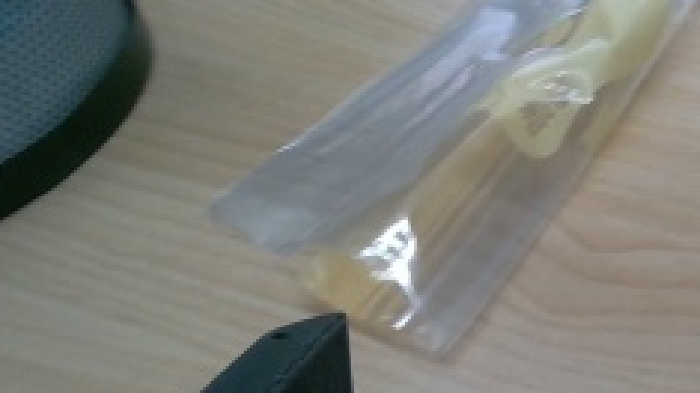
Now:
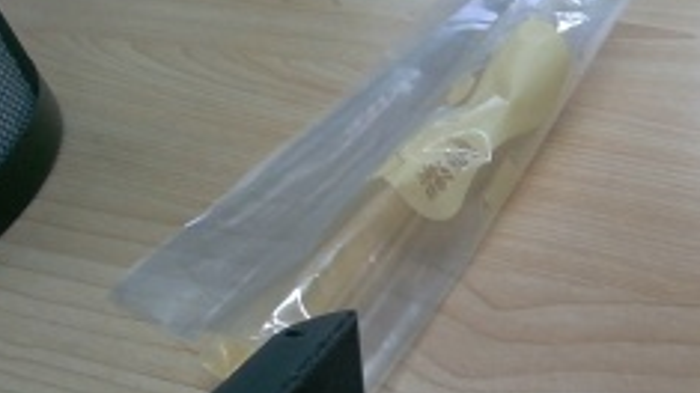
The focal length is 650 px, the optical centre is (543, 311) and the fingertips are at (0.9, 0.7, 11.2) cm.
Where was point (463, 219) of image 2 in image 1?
[558, 160]
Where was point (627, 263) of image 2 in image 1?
out of view
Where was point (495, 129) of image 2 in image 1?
[597, 71]
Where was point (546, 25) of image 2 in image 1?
out of view
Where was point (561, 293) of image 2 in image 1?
[655, 239]
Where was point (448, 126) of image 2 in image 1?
[548, 65]
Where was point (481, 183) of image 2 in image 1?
[580, 124]
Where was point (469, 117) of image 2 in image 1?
[570, 57]
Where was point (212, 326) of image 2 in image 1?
[308, 248]
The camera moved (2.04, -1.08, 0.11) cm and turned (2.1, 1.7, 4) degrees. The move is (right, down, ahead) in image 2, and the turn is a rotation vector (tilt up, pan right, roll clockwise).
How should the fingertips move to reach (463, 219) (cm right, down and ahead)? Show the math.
Match in image 1: (558, 160)
Lens distortion: small
With the camera's turn undone = (558, 160) rotated by (-2.1, -1.7, -4) degrees = (529, 185)
Disparity in x = 529 - 463 = 66 px
Pixels from centre = 529 - 543 = -14 px
Depth = (focal length * move right - pixels from centre * move ahead) / disparity = (650 * 2.04 - (-14) * 0.11) / 66 = (1326 - (-1.54)) / 66 = 1327.54 / 66 = 20.1 cm
Right of the camera = (x - centre x) * depth / focal length = (463 - 543) * 20.1 / 650 = -2.5 cm
Down from the camera = (y - centre y) * depth / focal length = (219 - 311) * 20.1 / 650 = -2.8 cm
Offset = (right, down, depth) - fingertips = (-2.5, -2.8, 20.1) - (0.9, 0.7, 11.2) = (-3.4, -3.5, 8.9) cm
Between the fingers? no
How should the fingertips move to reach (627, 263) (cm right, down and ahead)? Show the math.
Match in image 1: out of view, so can't triangulate
Estimated depth: about 19.6 cm
Right of the camera = (x - centre x) * depth / focal length = (627 - 543) * 19.6 / 650 = 2.5 cm
Down from the camera = (y - centre y) * depth / focal length = (263 - 311) * 19.6 / 650 = -1.4 cm
Offset = (right, down, depth) - fingertips = (2.5, -1.4, 19.6) - (0.9, 0.7, 11.2) = (1.6, -2.1, 8.4) cm
Between the fingers? no
